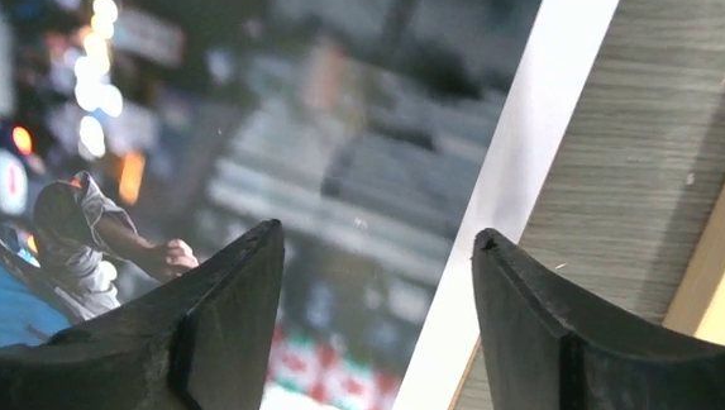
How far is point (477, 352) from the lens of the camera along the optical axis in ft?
0.58

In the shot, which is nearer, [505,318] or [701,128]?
[505,318]

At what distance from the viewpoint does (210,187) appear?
7.18 inches

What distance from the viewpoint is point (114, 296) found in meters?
0.21

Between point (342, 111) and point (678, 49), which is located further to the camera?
point (342, 111)

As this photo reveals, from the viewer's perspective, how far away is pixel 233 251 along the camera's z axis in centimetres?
12.4

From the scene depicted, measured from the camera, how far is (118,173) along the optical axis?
191mm

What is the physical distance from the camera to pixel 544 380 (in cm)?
8.5

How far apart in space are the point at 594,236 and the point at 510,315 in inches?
2.46

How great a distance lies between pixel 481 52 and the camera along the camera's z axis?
0.14 meters

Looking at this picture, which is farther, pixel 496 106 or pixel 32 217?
pixel 32 217

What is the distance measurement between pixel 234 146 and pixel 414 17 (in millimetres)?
70

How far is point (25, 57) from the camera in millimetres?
184

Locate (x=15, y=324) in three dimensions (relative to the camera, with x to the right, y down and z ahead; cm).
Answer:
(-14.4, 4.9, 23.6)

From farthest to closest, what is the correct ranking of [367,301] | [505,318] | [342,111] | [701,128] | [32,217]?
[32,217], [367,301], [342,111], [701,128], [505,318]

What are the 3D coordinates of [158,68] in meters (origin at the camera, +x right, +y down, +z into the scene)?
(-0.063, -0.043, 0.171)

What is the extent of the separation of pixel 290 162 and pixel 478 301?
7.2cm

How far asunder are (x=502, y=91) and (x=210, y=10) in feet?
0.29

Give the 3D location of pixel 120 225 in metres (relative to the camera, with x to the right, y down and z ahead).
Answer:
(-0.086, 0.007, 0.199)

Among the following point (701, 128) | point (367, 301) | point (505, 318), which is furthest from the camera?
point (367, 301)

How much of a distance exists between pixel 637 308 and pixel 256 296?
11.0 cm

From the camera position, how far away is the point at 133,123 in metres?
0.18

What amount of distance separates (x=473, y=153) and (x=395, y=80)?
30 mm
